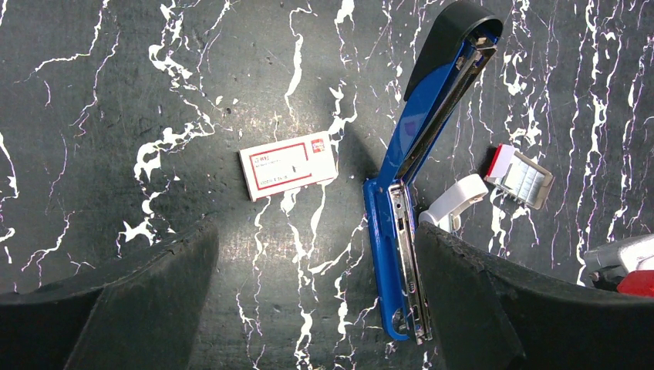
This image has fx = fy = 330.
The depth of the spot at pixel (463, 258) is 9.9 cm.
The z-distance from the camera to the spot at pixel (210, 76) is 24.1 cm.
The range from the camera to the spot at pixel (625, 203) is 40.4 cm.
For the spot at pixel (547, 343) versus the spot at pixel (570, 54), the deeper object is the spot at pixel (570, 54).
The camera's distance to the spot at pixel (331, 17) comes out to 26.6 cm.
